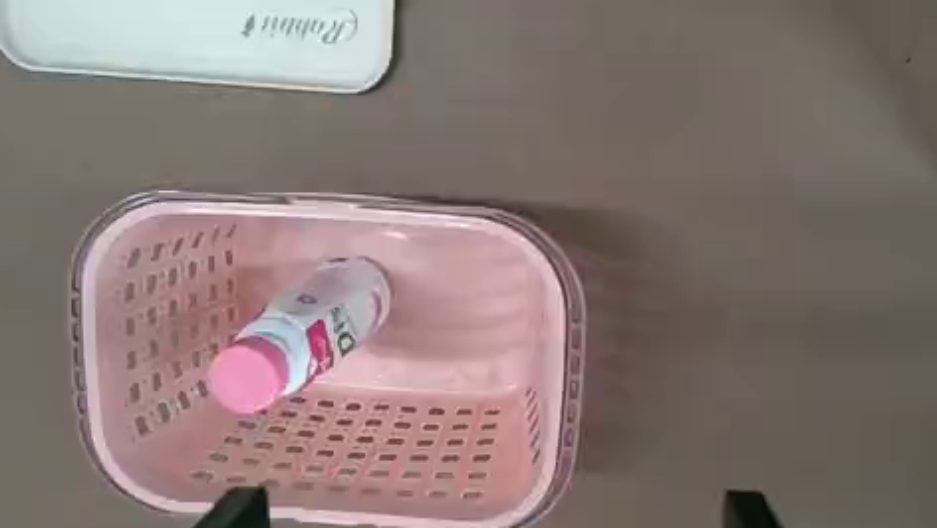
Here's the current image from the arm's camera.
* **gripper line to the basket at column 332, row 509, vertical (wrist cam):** 6in down
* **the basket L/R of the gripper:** left
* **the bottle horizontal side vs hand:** left
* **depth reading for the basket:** 19in
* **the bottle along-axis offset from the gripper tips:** 11in
